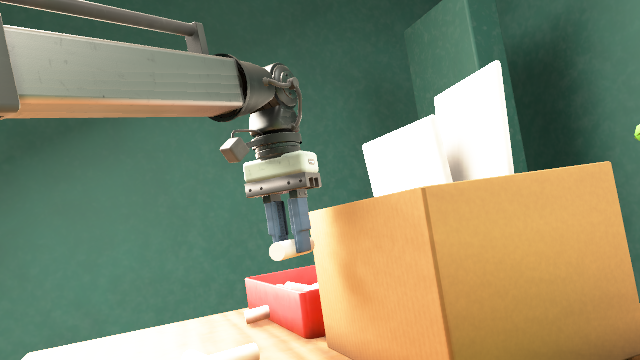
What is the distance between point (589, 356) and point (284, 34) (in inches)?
116.50

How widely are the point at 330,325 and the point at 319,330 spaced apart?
10.9 centimetres

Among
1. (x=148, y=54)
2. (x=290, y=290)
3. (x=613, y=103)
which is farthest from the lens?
(x=613, y=103)

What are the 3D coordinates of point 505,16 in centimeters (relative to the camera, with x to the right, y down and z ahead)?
(114.8, -101.2, 309.7)

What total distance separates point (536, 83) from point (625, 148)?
0.668 metres

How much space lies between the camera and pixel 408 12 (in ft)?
11.721

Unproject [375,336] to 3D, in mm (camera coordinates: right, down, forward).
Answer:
(70, 197, 630)

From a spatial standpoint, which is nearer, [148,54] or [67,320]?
[148,54]

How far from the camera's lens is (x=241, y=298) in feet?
9.542

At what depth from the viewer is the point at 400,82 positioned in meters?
3.472

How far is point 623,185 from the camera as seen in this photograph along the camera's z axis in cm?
248.4

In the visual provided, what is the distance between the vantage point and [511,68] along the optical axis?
3098 mm

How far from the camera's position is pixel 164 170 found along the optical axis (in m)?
2.856

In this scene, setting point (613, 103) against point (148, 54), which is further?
point (613, 103)

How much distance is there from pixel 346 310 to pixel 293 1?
2907mm

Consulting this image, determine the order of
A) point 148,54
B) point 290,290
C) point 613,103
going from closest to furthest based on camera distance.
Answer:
1. point 148,54
2. point 290,290
3. point 613,103

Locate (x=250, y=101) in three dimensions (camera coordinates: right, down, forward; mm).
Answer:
(-86, -97, 619)

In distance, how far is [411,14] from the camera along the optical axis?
3579 millimetres

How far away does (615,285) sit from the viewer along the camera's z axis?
55.9cm

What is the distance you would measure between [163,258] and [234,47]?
52.69 inches

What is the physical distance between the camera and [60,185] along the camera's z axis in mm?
2664

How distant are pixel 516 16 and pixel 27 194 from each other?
2934mm

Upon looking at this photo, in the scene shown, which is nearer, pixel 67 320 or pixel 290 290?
pixel 290 290
